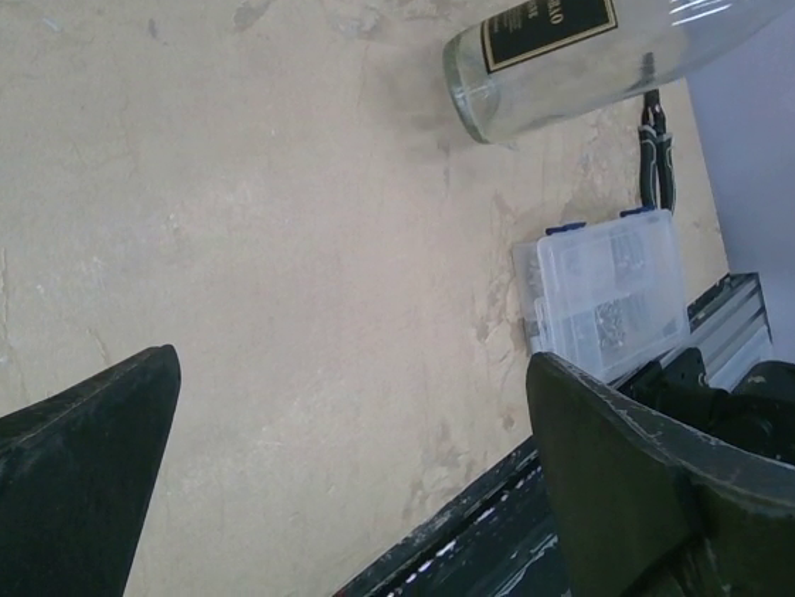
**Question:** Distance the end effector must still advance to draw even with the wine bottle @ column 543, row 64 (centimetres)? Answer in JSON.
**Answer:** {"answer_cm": 26.2}

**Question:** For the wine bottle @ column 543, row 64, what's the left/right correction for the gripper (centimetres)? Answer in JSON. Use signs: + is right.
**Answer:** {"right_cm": 10.7}

